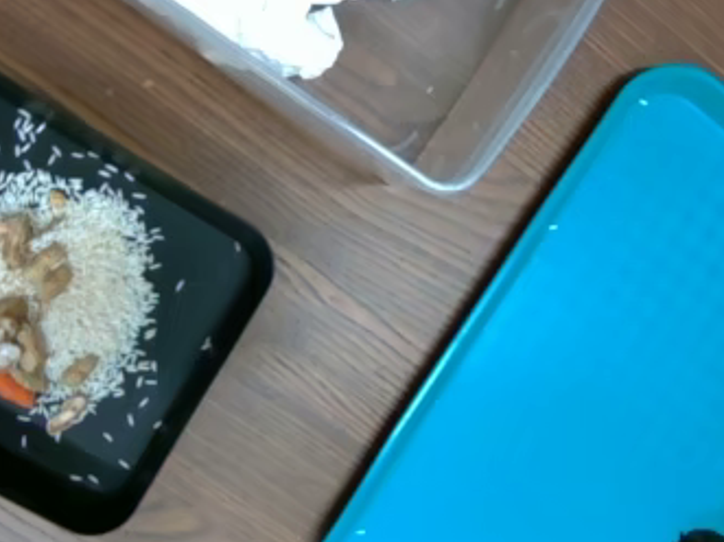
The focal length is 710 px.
**Depth of the point at column 668, row 79 from the viewer? (in inches)**
17.8 in

**Depth estimate for the point at column 657, row 169, please. (in inches)**
18.2 in

**How far away from the viewer does the point at column 309, row 204 sit? (in inches)**
16.4 in

**Who's closer to the camera, the point at column 5, row 376 or the point at column 390, row 256?**
the point at column 5, row 376

